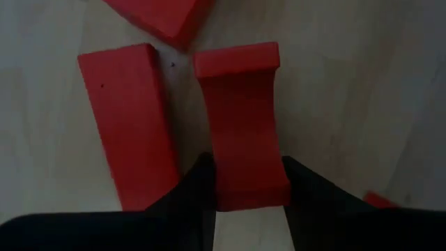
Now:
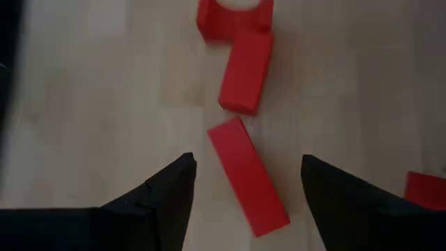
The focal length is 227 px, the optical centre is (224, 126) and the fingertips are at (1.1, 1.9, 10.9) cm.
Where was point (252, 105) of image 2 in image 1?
[175, 32]
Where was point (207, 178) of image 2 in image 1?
[74, 138]
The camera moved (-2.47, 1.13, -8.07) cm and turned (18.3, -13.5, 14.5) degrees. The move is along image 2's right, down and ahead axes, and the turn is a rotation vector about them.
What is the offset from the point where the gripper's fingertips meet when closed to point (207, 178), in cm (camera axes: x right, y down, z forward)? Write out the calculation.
Match in image 1: (74, 138)
Lens distortion: small
Without the rotation = (74, 138) rotated by (-18.3, 13.5, -14.5) degrees = (148, 239)
Parallax in y = 239 - 178 = 61 px
Pixels from centre = 239 - 126 = 113 px
Depth = (focal length · move down - pixels from centre · move ahead) / parallax = (227 · 1.13 - 113 · (-8.07)) / 61 = (256.51 - (-911.91)) / 61 = 1168.42 / 61 = 19.2 cm
Right of the camera = (x - centre x) · depth / focal length = (207 - 224) · 19.2 / 227 = -1.4 cm
Down from the camera = (y - centre y) · depth / focal length = (178 - 126) · 19.2 / 227 = 4.4 cm
Offset = (right, down, depth) - fingertips = (-1.4, 4.4, 19.2) - (1.1, 1.9, 10.9) = (-2.5, 2.5, 8.3) cm
Is that point where the fingertips would close? no
